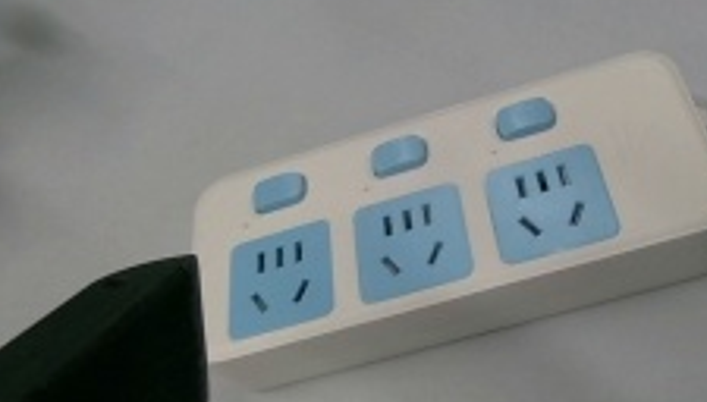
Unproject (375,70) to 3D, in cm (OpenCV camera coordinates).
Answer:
(1.1, -5.5, 29.3)

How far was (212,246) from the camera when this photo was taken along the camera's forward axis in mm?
234

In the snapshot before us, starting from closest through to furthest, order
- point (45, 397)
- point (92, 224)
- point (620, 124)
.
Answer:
point (45, 397) → point (620, 124) → point (92, 224)

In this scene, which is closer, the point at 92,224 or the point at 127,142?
the point at 92,224

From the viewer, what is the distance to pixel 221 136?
30.8 cm

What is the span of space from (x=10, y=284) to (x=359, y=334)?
0.585 ft

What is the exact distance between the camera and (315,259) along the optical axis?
8.38 inches

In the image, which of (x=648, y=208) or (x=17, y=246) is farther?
(x=17, y=246)

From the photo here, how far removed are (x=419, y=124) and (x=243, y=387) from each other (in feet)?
0.35

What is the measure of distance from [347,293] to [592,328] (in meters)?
0.07

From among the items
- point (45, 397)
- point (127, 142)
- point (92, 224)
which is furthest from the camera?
point (127, 142)

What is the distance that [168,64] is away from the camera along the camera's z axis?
352 mm

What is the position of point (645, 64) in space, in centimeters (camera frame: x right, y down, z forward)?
(9.3, -4.4, 20.6)

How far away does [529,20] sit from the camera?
0.28 metres

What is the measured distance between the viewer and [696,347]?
18.0 centimetres

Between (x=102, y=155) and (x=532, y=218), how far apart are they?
21.7cm

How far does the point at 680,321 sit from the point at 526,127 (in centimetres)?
7.5

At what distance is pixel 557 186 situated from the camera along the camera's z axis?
0.19 m

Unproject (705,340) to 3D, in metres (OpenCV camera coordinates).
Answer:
(0.100, 0.040, 0.180)

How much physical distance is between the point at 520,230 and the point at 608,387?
0.05 metres

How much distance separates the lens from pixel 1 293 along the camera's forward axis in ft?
1.00

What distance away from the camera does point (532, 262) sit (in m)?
0.18

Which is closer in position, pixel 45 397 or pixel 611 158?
pixel 45 397
